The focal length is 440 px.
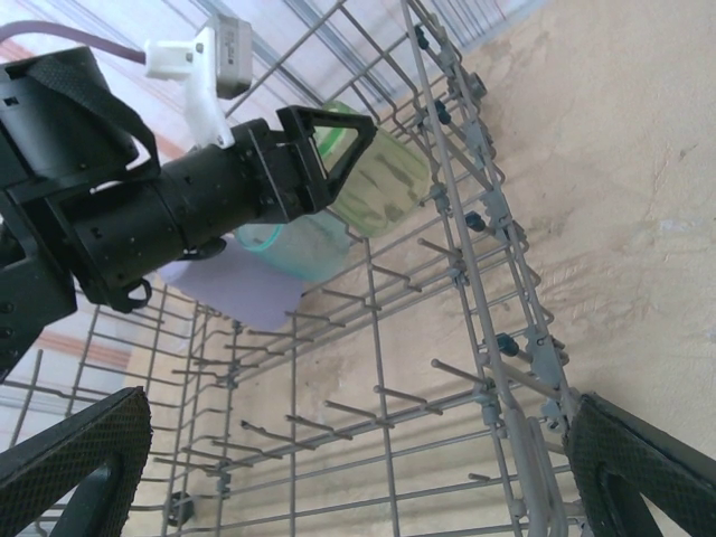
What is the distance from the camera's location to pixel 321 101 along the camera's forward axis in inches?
25.44

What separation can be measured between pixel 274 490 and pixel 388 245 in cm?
27.6

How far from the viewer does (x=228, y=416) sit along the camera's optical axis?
1.742 ft

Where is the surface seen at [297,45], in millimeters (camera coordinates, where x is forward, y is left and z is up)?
(441, 59, 222)

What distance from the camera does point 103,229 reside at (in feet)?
0.775

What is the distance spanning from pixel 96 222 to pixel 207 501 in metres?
0.400

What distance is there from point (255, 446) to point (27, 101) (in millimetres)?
401

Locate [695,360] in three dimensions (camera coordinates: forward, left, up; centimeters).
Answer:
(25.8, -20.1, -5.6)

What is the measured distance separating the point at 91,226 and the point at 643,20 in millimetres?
454

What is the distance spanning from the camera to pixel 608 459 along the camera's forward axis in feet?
0.260

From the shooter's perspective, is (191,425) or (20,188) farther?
(191,425)

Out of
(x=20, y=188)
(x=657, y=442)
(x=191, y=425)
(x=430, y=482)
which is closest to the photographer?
(x=657, y=442)

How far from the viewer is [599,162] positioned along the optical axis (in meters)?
0.349

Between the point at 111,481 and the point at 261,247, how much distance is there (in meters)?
0.307

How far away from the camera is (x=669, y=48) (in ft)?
1.141

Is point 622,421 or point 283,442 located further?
point 283,442

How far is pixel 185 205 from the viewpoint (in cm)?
26.2

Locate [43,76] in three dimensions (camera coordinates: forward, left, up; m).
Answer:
(0.201, 0.143, 0.087)

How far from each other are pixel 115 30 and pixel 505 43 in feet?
1.598

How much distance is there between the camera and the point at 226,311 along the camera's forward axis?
1.456 ft

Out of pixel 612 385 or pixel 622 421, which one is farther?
pixel 612 385

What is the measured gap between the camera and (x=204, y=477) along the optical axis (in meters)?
0.530

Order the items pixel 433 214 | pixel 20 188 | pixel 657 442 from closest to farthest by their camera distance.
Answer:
pixel 657 442 < pixel 20 188 < pixel 433 214
